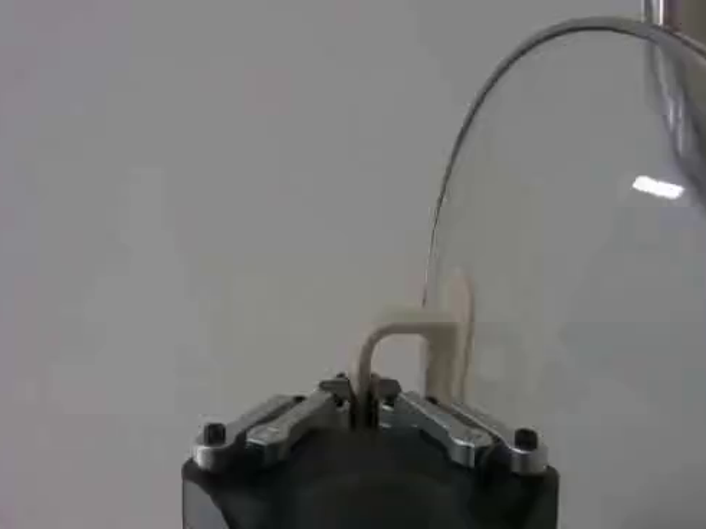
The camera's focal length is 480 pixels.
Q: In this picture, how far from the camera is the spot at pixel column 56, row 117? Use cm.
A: 62.7 cm.
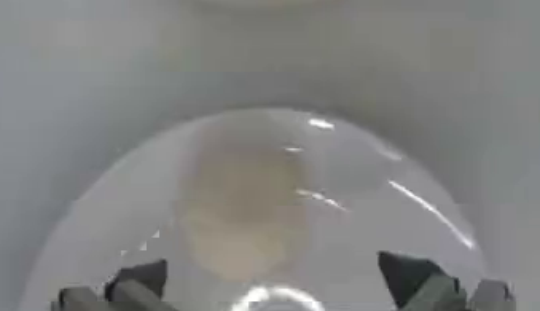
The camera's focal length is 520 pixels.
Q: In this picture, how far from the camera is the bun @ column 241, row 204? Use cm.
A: 34.2 cm.
